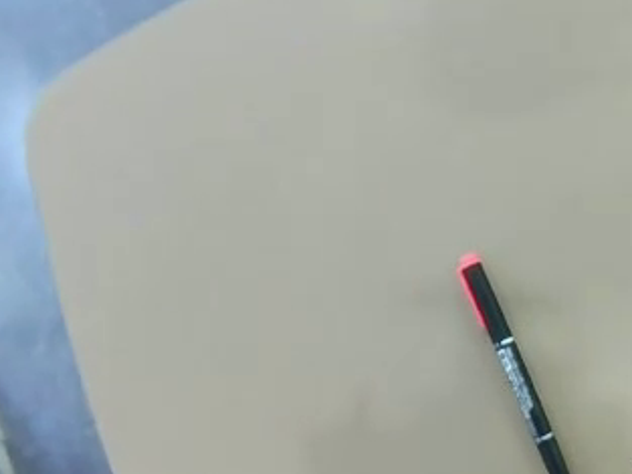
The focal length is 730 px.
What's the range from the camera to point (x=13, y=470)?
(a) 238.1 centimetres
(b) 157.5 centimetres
b
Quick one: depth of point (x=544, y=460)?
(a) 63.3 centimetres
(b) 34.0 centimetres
b
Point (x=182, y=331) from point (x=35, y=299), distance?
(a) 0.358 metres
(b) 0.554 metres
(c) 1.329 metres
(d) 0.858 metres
c
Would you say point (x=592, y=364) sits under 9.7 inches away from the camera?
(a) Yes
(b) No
b
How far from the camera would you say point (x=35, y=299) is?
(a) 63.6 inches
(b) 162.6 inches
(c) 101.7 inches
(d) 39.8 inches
a
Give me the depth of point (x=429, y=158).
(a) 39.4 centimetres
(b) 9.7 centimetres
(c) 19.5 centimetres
a
